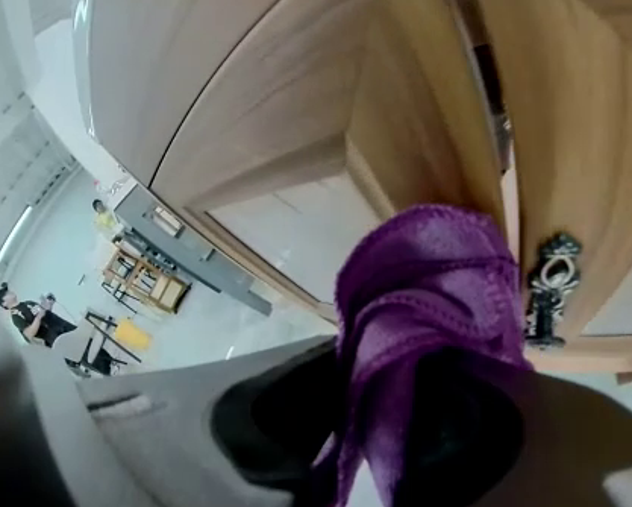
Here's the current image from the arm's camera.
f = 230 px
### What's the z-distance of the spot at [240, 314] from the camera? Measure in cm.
It's 130.1 cm away.

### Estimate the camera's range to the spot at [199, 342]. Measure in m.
I'd say 1.470 m.

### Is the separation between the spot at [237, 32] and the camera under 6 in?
yes

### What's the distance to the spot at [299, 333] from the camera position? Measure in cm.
95.3 cm, roughly.

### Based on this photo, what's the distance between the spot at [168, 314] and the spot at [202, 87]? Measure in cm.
Close to 248.7 cm.

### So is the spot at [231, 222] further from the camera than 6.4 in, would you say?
yes

